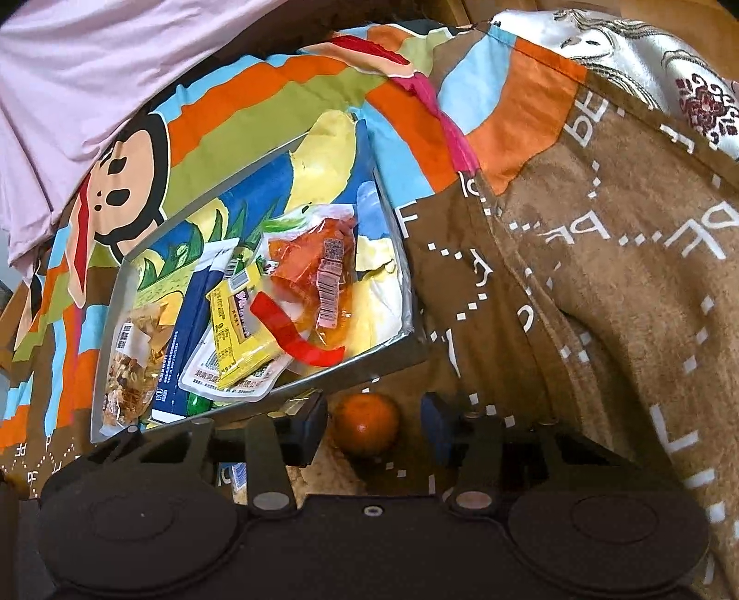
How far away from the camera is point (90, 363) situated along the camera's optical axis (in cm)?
31.3

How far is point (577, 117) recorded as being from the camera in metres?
0.14

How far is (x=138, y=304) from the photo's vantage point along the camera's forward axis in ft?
1.18

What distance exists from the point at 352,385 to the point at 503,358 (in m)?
0.08

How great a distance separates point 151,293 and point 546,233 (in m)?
0.41

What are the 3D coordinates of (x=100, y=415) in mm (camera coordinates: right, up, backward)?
(-292, -103, -272)

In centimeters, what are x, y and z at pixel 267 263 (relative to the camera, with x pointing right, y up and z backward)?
(-8.3, 4.4, -26.0)

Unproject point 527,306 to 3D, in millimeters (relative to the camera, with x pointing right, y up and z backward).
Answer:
(67, 6, -141)

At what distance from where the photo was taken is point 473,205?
0.19 metres

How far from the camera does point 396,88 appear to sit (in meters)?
0.29

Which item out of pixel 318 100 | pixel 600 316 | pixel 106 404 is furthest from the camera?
pixel 318 100

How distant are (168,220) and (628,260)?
0.43m

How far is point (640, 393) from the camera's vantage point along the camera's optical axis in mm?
75

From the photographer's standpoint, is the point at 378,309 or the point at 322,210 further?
the point at 322,210

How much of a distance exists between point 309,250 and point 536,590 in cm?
20.7

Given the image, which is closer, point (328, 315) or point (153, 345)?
point (328, 315)

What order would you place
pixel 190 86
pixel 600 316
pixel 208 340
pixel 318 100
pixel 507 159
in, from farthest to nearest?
pixel 190 86
pixel 318 100
pixel 208 340
pixel 507 159
pixel 600 316

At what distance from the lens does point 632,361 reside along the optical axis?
8.0 centimetres

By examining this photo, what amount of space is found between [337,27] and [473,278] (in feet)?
1.74

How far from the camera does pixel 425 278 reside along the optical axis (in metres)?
0.19

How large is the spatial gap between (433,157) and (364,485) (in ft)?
0.71

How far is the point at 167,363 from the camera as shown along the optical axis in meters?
0.25

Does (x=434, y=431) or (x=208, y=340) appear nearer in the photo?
(x=434, y=431)
